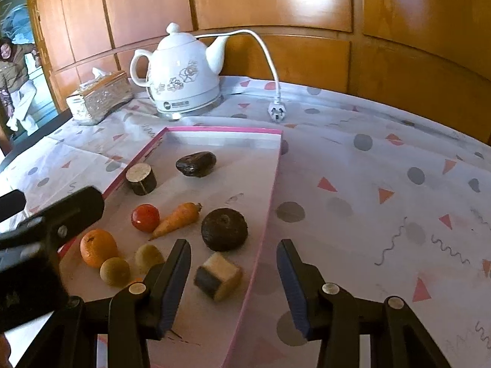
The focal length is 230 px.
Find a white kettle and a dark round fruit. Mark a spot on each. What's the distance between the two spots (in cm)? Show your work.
White kettle: pixel (181, 82), depth ≈ 39.1 cm
Dark round fruit: pixel (224, 229), depth ≈ 19.1 cm
Gap in the image plane ≈ 24.1 cm
Depth gap = 39.1 - 19.1 = 20.0 cm
Total distance = √(gap in the image plane² + depth gap²) = √(24.1² + 20.0²) = 31.3 cm
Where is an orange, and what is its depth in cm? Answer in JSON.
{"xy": [97, 245], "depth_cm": 17.7}
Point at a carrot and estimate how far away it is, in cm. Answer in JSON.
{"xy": [185, 214], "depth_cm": 21.7}
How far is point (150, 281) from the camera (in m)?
0.08
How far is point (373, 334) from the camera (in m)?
0.06
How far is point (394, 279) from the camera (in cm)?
15.9
